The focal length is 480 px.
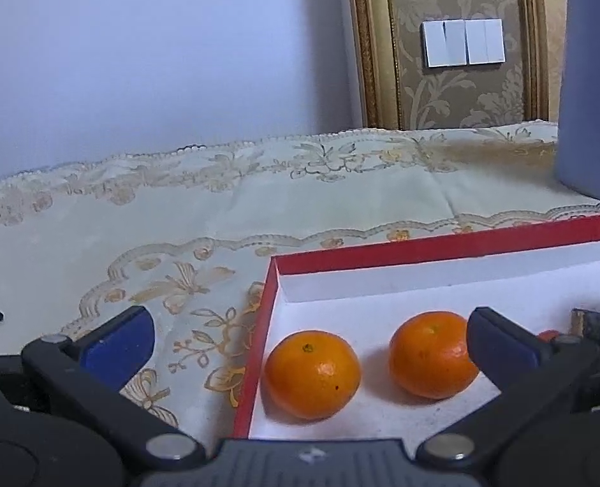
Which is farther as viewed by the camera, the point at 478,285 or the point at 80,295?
the point at 80,295

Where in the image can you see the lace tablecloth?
[210,200]

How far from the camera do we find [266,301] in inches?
10.60

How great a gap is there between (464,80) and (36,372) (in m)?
0.935

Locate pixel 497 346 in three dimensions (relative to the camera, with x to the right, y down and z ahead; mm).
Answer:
(50, 27, 111)

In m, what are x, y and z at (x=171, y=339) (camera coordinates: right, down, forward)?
(-0.079, 0.061, 0.285)

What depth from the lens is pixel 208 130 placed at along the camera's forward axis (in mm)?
948

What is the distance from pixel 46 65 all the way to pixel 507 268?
0.955 meters

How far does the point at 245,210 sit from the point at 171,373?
0.746 ft

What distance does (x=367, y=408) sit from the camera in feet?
0.721

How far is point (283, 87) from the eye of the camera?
92.7cm

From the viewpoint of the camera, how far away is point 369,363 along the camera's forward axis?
0.813ft

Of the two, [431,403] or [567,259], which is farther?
[567,259]

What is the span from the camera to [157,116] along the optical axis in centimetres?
92.5

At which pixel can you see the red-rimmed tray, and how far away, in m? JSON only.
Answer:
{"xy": [453, 241], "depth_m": 0.291}

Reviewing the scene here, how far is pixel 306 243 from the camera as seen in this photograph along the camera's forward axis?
38.2 cm

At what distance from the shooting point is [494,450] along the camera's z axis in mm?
62

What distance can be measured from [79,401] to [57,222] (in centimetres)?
48.1

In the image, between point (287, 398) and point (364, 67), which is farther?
point (364, 67)
